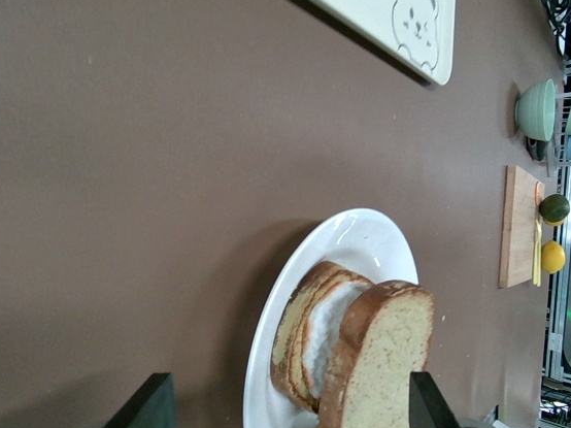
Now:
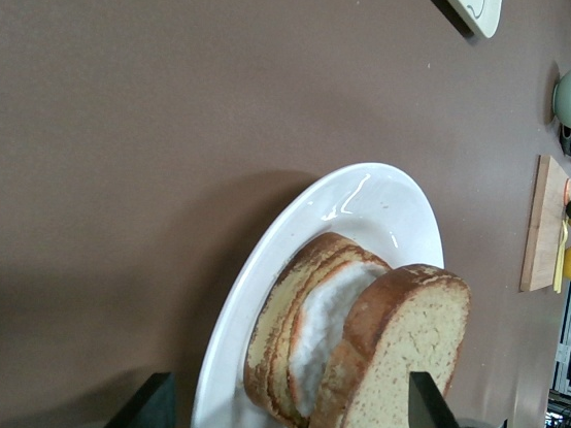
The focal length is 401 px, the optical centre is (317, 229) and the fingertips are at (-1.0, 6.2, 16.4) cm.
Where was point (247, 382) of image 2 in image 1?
[273, 375]
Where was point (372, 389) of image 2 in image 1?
[362, 372]
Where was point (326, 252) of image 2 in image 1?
[323, 277]
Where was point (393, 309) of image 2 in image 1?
[372, 315]
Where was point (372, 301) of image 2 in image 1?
[358, 310]
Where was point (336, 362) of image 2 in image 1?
[336, 355]
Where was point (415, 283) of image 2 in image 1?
[387, 295]
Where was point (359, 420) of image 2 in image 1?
[355, 395]
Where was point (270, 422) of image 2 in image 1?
[292, 404]
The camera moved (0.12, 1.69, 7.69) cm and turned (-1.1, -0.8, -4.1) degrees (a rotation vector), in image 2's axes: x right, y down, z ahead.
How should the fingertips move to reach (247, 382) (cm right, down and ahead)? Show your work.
Same point in image 1: (273, 375)
Lens distortion: small
Without the rotation = (273, 375) rotated by (1.1, 0.8, 4.1) degrees = (269, 363)
Disparity in x = 269 - 247 = 22 px
Pixels from centre = 269 - 317 = -48 px
Depth = (focal length * move right - pixels from centre * move ahead) / disparity = (401 * 0.12 - (-48) * 7.69) / 22 = (48.12 - (-369.12)) / 22 = 417.24 / 22 = 19.0 cm
Right of the camera = (x - centre x) * depth / focal length = (247 - 317) * 19.0 / 401 = -3.3 cm
Down from the camera = (y - centre y) * depth / focal length = (382 - 229) * 19.0 / 401 = 7.2 cm
Offset = (right, down, depth) - fingertips = (-3.3, 7.2, 19.0) - (-1.0, 6.2, 16.4) = (-2.3, 1.0, 2.6) cm
Between the fingers? no
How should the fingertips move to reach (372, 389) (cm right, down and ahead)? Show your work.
Same point in image 1: (362, 372)
Lens distortion: small
Without the rotation = (362, 372) rotated by (1.1, 0.8, 4.1) degrees = (357, 367)
Disparity in y = 367 - 389 = -22 px
Pixels from centre = 367 - 229 = 138 px
Depth = (focal length * move down - pixels from centre * move ahead) / disparity = (401 * 1.69 - 138 * 7.69) / (-22) = (677.69 - 1061.22) / (-22) = -383.53 / (-22) = 17.4 cm
Right of the camera = (x - centre x) * depth / focal length = (372 - 317) * 17.4 / 401 = 2.4 cm
Down from the camera = (y - centre y) * depth / focal length = (389 - 229) * 17.4 / 401 = 6.9 cm
Offset = (right, down, depth) - fingertips = (2.4, 6.9, 17.4) - (-1.0, 6.2, 16.4) = (3.4, 0.7, 1.0) cm
Between the fingers? maybe
